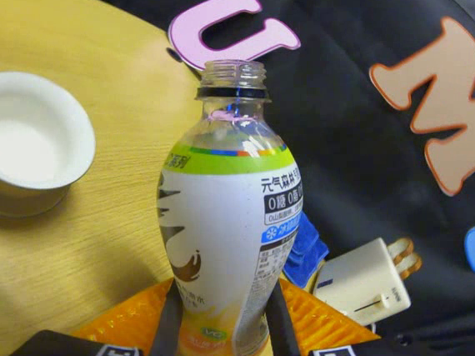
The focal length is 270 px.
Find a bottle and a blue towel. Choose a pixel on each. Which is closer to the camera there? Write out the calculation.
Bottle: pixel (228, 193), depth: about 8.4 cm
Blue towel: pixel (310, 251), depth: about 47.6 cm
Comparison: 8.4 < 47.6
Closer to the camera: bottle
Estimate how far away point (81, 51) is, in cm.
32.3
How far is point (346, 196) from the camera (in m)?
0.593
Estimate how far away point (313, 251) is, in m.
0.486
